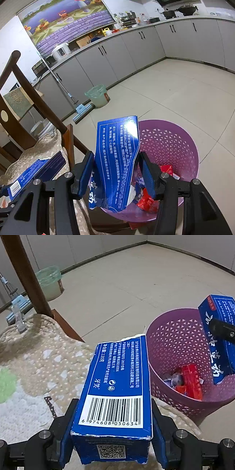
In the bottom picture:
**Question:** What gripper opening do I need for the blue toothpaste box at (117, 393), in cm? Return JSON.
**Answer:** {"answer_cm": 4.6}

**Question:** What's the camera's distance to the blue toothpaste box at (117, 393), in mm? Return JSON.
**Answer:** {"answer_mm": 105}

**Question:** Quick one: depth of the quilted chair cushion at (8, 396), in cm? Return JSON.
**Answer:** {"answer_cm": 22.4}

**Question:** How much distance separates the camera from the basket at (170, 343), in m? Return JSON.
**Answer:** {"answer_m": 0.373}

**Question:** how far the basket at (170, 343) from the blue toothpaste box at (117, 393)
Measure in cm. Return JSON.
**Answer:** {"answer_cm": 30.7}

